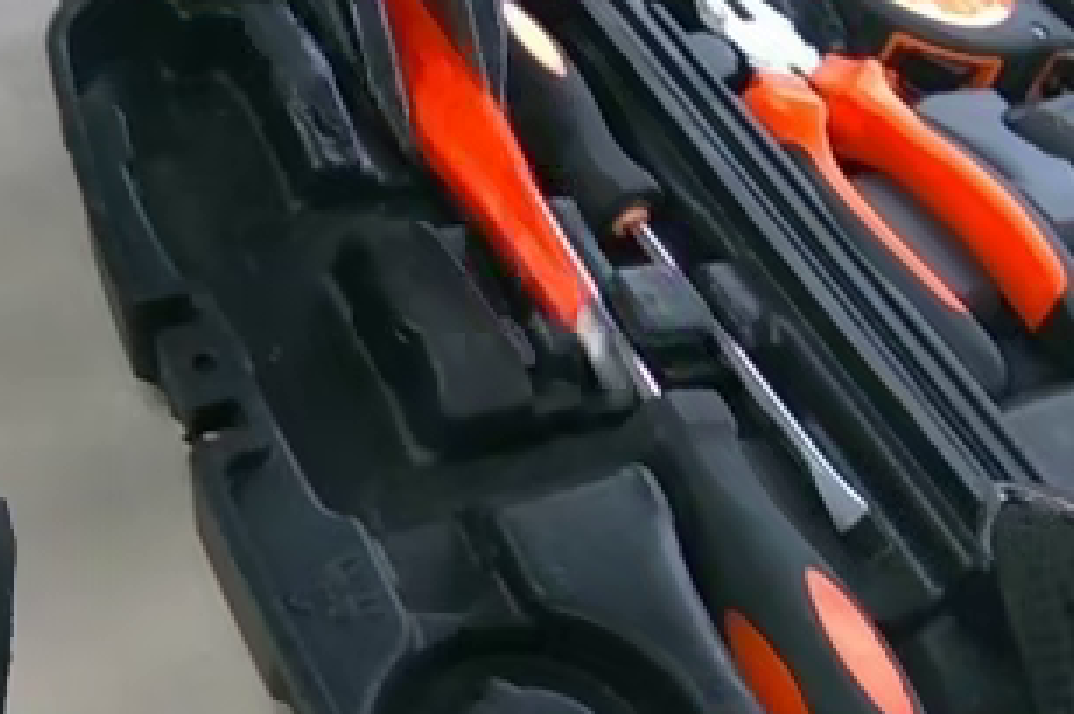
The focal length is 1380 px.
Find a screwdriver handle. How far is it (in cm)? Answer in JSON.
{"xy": [809, 649], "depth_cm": 24.0}
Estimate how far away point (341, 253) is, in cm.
29.5
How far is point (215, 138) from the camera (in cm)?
31.9
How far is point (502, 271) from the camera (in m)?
0.288
